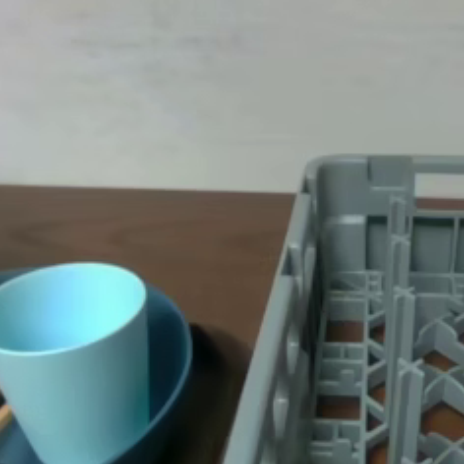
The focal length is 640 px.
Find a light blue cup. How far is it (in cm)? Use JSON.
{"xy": [58, 325], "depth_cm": 31.6}
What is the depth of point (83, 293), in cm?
31.5
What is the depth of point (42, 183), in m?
0.65
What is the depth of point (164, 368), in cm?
33.3
